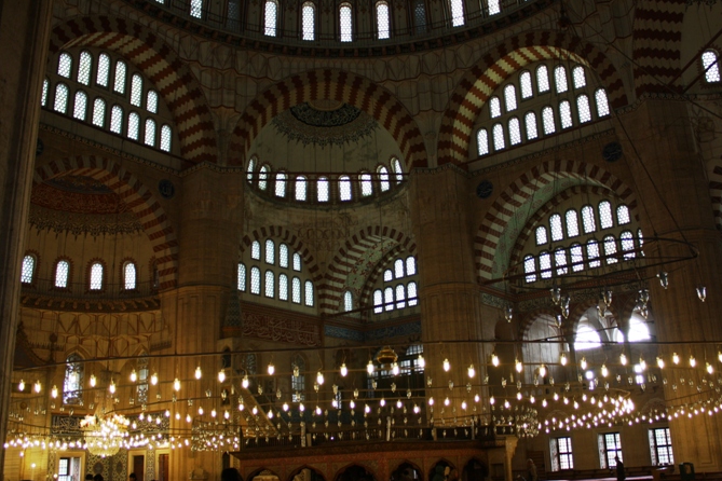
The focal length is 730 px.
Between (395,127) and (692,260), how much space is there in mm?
9464

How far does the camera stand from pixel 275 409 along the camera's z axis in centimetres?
2252

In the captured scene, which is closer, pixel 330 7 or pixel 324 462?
pixel 324 462

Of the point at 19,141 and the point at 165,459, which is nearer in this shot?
the point at 19,141

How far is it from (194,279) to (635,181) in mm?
11555

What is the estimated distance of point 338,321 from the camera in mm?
26937

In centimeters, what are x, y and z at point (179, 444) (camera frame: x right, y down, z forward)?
(-449, 507, 1823)

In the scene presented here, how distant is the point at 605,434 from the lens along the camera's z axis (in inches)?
954

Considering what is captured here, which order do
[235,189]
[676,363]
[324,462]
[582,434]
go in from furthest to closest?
[582,434] → [235,189] → [676,363] → [324,462]

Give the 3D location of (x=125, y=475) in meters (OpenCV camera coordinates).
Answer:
(-6.99, 6.98, 21.91)

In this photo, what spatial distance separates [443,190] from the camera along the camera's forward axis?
827 inches

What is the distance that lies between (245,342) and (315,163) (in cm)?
741

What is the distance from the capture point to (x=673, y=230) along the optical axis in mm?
16572

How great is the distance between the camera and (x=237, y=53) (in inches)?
845

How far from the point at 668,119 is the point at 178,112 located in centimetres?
1320

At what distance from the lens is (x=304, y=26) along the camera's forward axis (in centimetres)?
2248

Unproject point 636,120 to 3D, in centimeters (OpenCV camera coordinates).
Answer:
(681, -298, 1789)

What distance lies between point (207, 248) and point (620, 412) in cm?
1258

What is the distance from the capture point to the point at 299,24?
880 inches

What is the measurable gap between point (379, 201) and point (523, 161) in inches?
277

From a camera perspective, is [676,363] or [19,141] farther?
[676,363]

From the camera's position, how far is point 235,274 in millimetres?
20212

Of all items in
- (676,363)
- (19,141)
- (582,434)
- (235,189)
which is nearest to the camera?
(19,141)
